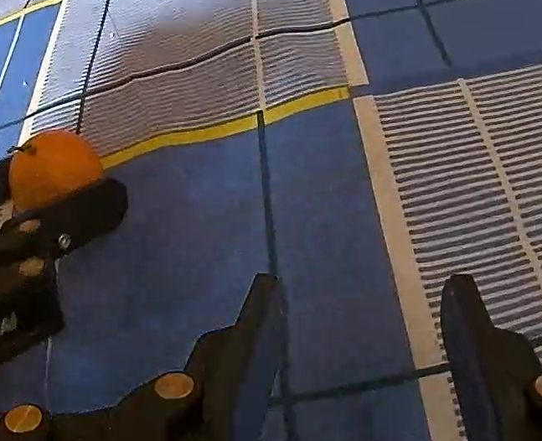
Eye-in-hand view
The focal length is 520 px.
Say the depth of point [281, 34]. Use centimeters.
Around 22.1 centimeters.

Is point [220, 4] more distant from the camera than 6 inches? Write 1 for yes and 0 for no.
1

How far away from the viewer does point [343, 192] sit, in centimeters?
Maybe 17.3 centimeters.

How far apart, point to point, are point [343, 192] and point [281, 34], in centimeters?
Approximately 9.0 centimeters.

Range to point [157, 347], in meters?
About 0.167 meters from the camera.

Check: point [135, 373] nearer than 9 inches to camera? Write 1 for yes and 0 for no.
1

